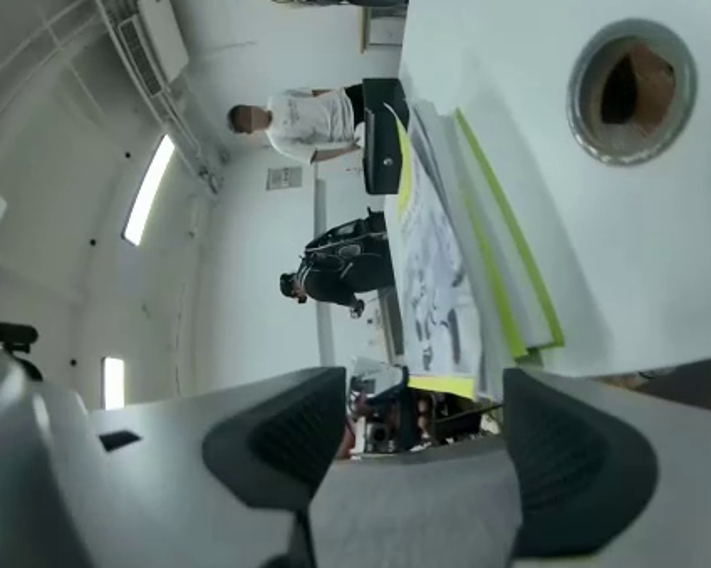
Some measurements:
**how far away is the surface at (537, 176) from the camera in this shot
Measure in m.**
about 0.120 m

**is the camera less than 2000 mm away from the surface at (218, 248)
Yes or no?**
no

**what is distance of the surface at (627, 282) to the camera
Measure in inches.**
about 2.8 in

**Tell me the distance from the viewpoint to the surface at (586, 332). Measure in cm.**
about 10.1 cm

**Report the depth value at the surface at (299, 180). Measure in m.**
about 3.745 m

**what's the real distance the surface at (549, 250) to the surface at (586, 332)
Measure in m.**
about 0.054 m

